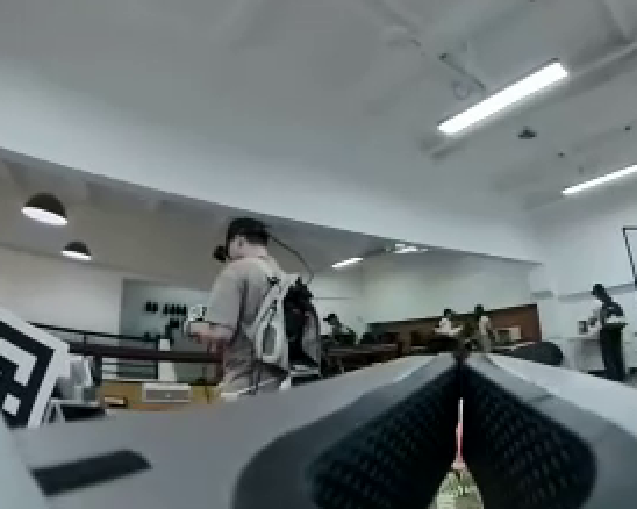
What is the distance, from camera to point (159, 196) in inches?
125.83

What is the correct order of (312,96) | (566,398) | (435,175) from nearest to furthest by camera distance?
1. (566,398)
2. (312,96)
3. (435,175)

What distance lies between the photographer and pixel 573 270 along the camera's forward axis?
467.0 cm

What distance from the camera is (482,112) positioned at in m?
2.50

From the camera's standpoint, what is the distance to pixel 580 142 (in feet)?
11.72

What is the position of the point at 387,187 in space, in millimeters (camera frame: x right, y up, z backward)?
(783, 795, -4111)

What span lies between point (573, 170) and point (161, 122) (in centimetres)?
533.2

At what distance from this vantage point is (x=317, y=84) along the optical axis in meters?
3.60

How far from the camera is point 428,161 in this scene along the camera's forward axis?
14.684 feet

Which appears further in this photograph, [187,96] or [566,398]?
[187,96]

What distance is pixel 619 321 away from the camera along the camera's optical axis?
3.71m

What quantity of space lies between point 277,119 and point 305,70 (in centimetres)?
57.6

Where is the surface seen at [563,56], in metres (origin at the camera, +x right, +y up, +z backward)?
(2.238, 1.917, -2.438)

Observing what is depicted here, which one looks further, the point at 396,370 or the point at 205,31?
the point at 205,31

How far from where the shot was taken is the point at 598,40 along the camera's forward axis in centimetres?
211.5

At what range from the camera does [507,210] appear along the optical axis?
199.94 inches

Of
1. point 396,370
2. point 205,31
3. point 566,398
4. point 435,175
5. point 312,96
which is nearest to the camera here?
point 566,398

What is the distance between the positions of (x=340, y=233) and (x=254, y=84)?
5.936ft

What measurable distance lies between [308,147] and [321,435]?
383.0 centimetres

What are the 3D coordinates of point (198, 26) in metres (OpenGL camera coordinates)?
(-1.268, 2.011, -3.038)

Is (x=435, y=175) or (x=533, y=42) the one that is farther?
(x=435, y=175)

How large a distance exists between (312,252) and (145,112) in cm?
304.6

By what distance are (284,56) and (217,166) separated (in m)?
1.23
